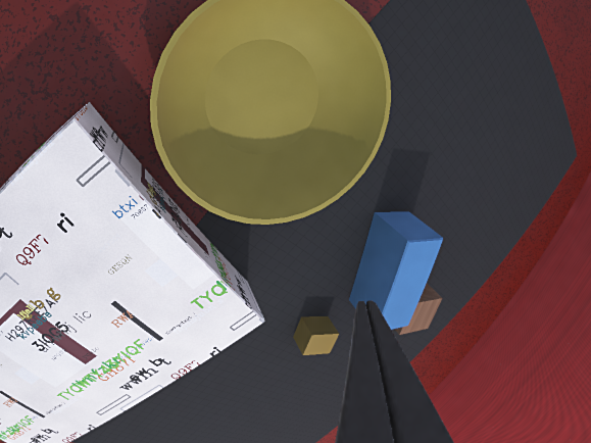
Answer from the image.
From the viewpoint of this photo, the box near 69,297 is 162 mm away.
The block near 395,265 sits 243 mm from the camera.
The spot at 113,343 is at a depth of 185 mm.
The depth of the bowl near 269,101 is 196 mm.
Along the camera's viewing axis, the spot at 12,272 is 144 mm out.
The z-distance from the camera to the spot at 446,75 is 235 mm.
